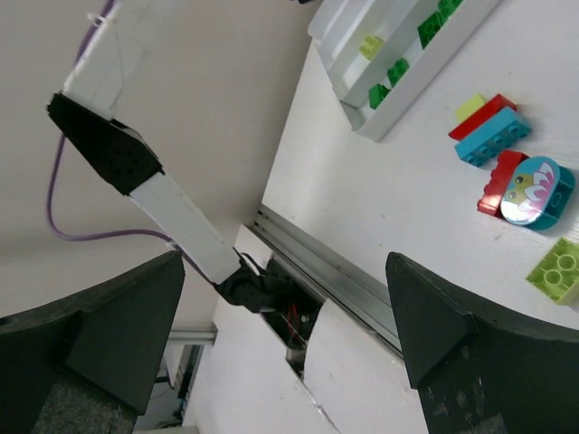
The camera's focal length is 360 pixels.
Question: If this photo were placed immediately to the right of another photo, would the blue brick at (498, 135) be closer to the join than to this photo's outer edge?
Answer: no

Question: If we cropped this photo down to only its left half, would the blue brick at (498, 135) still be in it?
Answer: no

